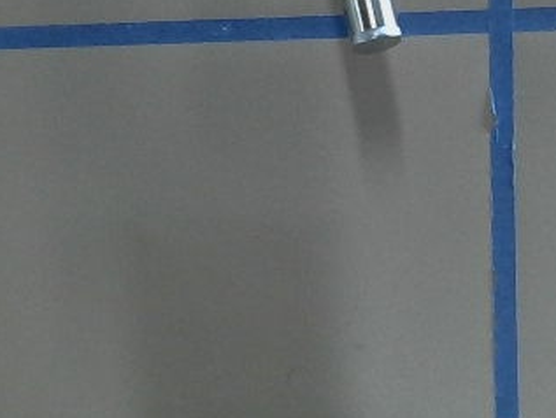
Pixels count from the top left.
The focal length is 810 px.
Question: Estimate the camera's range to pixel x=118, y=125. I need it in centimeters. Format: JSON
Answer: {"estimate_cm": 36.3}

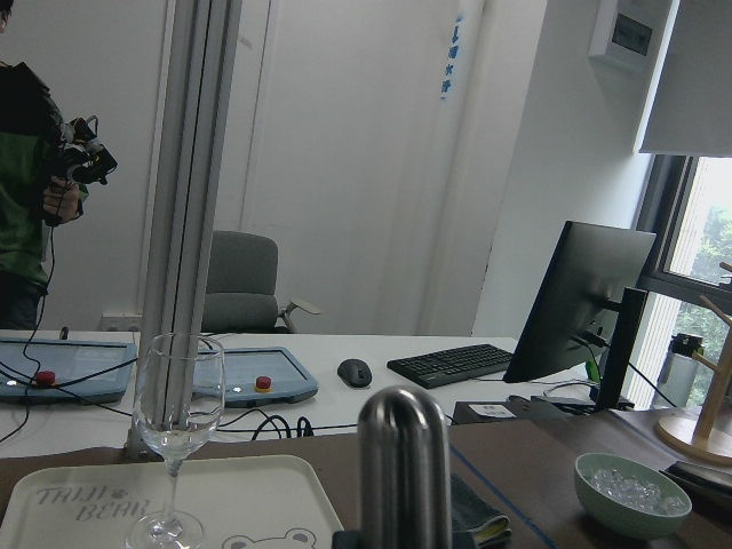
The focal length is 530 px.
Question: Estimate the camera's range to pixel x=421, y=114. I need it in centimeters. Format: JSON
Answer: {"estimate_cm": 284.5}

